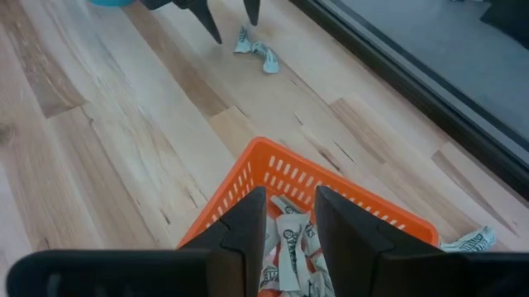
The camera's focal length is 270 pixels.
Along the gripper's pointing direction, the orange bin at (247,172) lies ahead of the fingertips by 10.2 cm.
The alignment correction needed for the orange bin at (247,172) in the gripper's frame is 2.6 cm to the left and 3.8 cm down.
